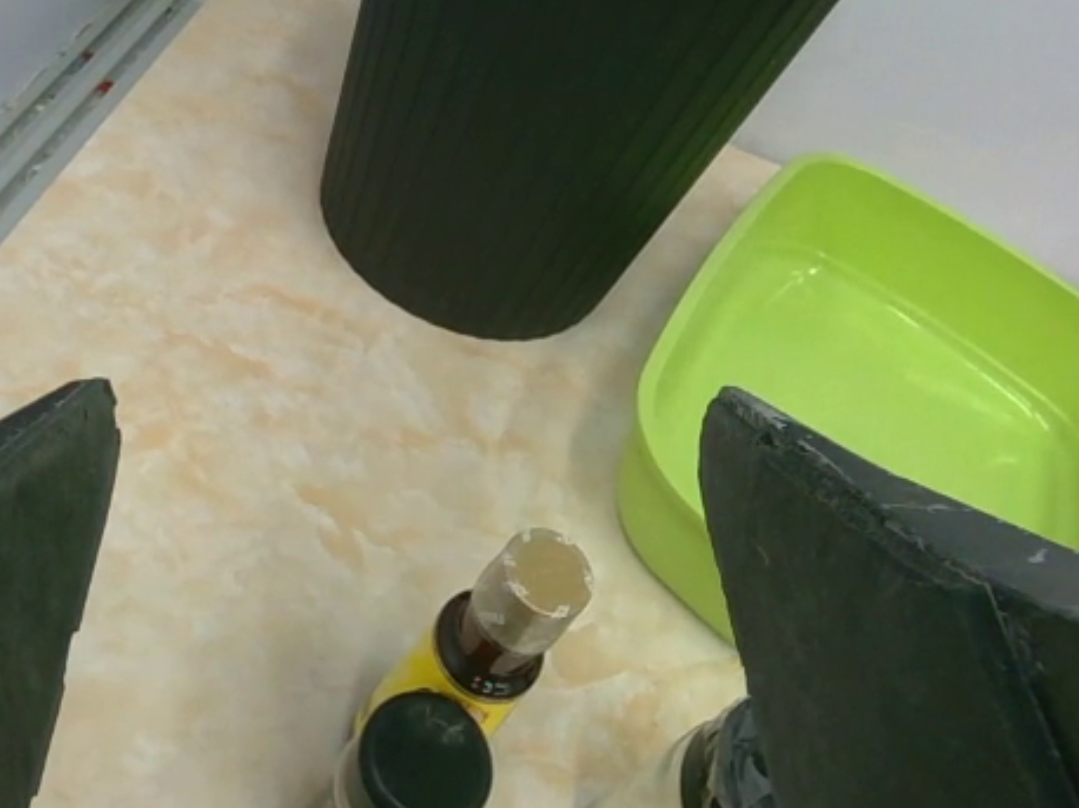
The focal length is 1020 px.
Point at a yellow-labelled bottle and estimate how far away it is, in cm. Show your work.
Location: (474, 658)
Endpoints: (439, 615), (528, 688)
Apparent size = sqrt((528 - 439)^2 + (688 - 615)^2) = 115 px
Real size: about 3.5 cm
Depth = focal length * real size / apparent size = 1020 * 3.5 / 115 = 31.0 cm
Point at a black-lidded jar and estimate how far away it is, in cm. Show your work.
Location: (413, 776)
Endpoints: (338, 767), (491, 767)
Apparent size = 491 - 338 = 153 px
Real size: about 4.4 cm
Depth = focal length * real size / apparent size = 1020 * 4.4 / 153 = 29.3 cm
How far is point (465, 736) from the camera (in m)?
0.299
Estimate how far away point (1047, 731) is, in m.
0.068
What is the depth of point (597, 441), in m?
0.535
